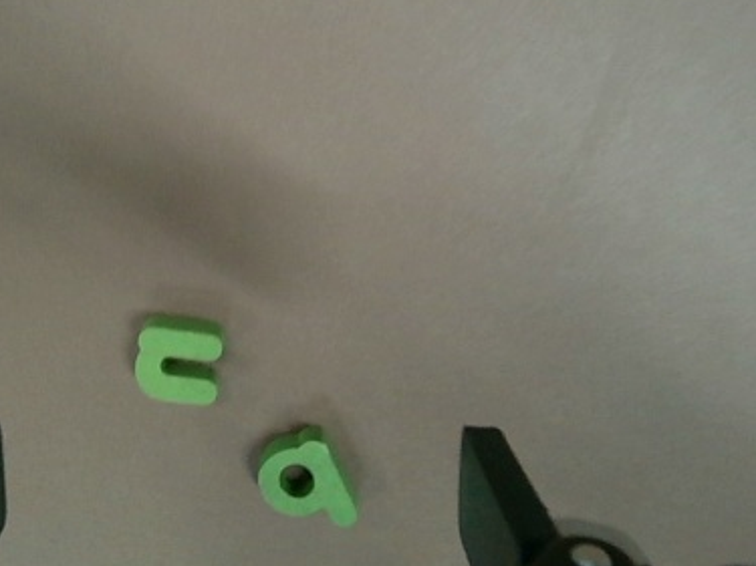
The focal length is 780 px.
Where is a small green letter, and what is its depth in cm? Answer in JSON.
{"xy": [303, 480], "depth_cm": 24.0}
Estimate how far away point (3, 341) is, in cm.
23.0
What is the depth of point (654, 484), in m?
0.244
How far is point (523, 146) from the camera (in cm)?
21.6
